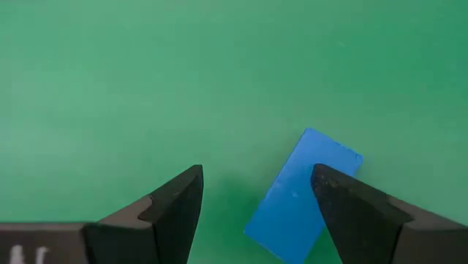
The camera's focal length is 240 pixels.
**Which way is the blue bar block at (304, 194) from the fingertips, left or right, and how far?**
right by 0.021 meters

